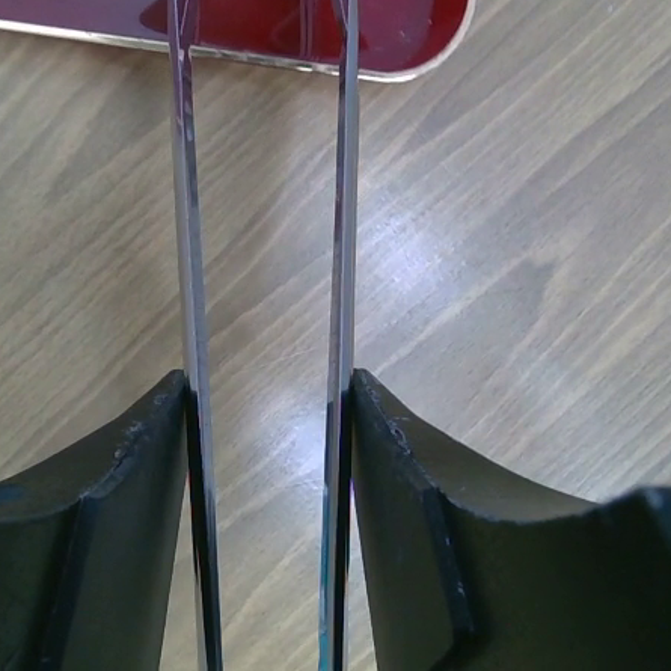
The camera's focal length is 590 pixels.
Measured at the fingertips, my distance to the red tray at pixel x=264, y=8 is 0.135 metres.
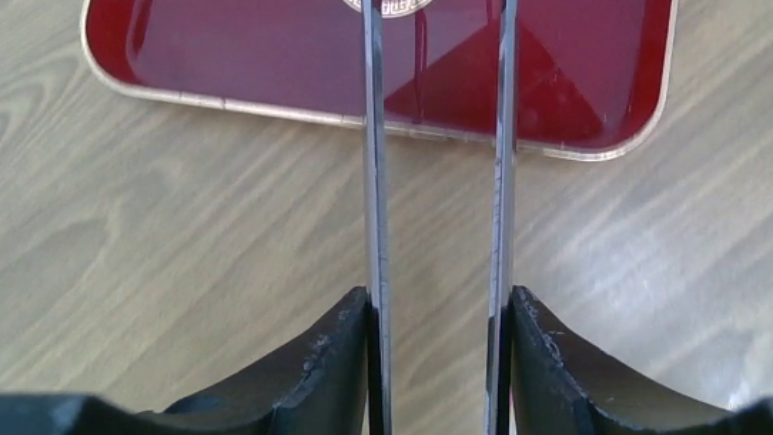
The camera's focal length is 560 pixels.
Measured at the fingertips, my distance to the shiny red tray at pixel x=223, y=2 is 0.172 metres.
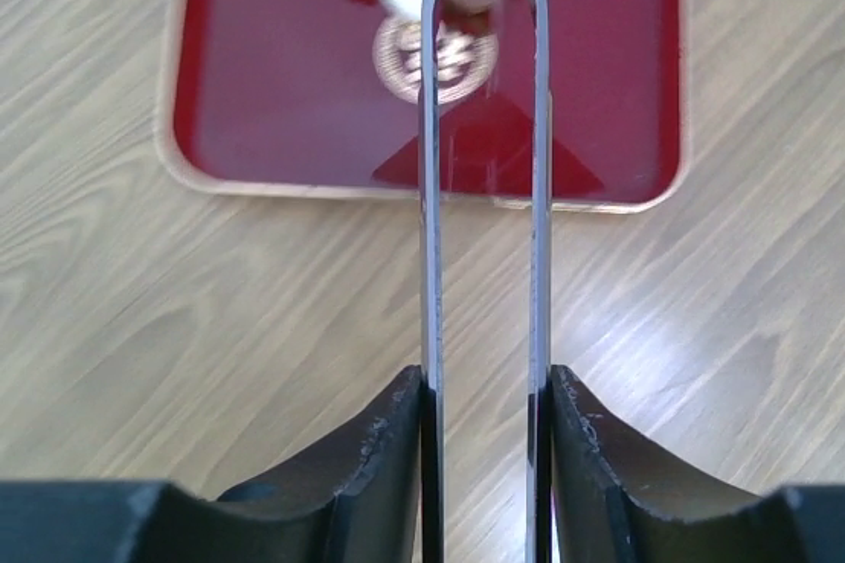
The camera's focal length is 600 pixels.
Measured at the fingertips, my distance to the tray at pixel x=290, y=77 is 0.213 metres.
